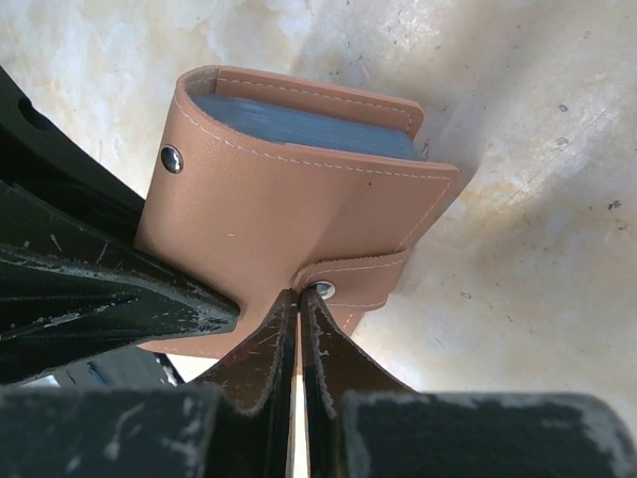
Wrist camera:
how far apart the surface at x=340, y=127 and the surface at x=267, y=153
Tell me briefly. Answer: About 26 millimetres.
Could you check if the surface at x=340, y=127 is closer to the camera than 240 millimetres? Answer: yep
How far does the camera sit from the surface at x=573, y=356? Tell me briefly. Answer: About 131 millimetres from the camera.
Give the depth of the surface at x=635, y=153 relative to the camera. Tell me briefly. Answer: Estimated at 114 millimetres.
